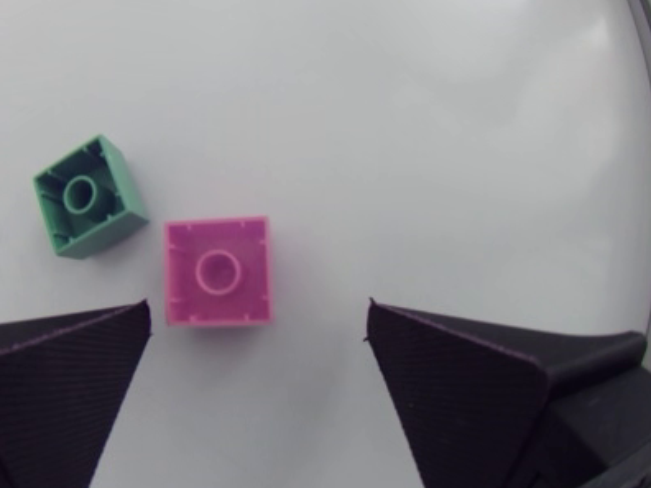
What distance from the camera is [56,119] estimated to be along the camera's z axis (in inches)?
4.89

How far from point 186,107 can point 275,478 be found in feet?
0.483

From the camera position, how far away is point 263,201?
130mm

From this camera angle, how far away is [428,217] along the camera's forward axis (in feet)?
0.445

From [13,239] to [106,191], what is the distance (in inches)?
2.35

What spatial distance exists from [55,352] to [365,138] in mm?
122

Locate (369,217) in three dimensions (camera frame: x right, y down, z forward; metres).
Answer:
(0.016, -0.009, 0.133)

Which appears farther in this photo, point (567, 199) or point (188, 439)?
point (567, 199)

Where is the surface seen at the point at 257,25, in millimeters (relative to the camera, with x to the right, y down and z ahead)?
(-26, -94, 138)

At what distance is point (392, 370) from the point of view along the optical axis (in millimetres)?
97

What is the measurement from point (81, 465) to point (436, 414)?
0.079m

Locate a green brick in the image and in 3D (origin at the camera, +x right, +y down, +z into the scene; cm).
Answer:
(89, 196), at (-8.1, -1.6, 11.0)

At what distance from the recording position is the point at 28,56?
126mm

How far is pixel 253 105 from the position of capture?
0.439 feet

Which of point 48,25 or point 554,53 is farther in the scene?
point 554,53

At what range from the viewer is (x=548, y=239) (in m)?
0.141

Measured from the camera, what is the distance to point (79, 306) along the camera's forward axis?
0.118 meters
